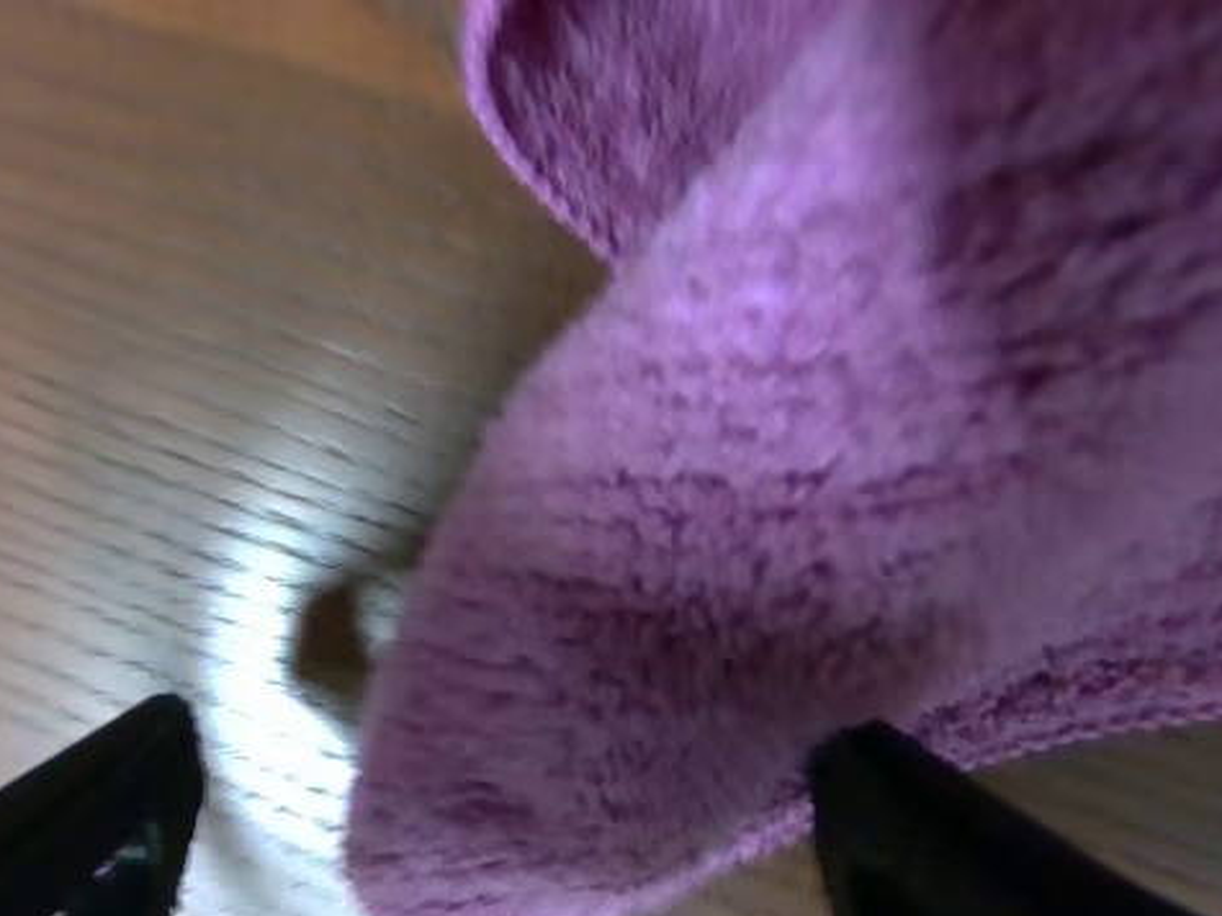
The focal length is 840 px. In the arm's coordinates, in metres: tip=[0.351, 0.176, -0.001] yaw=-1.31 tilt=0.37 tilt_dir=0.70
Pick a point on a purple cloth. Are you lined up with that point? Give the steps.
Purple cloth: at (899, 477)
Spot straight below the gripper: (497, 765)
Offset right in the picture ≈ 0.037 m
Offset up in the picture ≈ 0.036 m
Picture right, in the arm's axes = (cos(yaw), sin(yaw)) = (cos(-1.31), sin(-1.31)) = (0.258, -0.966)
Picture up, in the arm's axes = (-sin(yaw), cos(yaw)) = (0.966, 0.258)
Move = offset right × picture right + offset up × picture up = 0.037 × (0.258, -0.966) + 0.036 × (0.966, 0.258) = (0.044, -0.026) m
Goal = tip + move = (0.351, 0.176) + (0.044, -0.026) = (0.395, 0.150) m
Length of the move = √(0.044² + (-0.026)²) = 0.051 m
Lined up (within 0.02 m)? 0.051 ≥ 0.02, so no
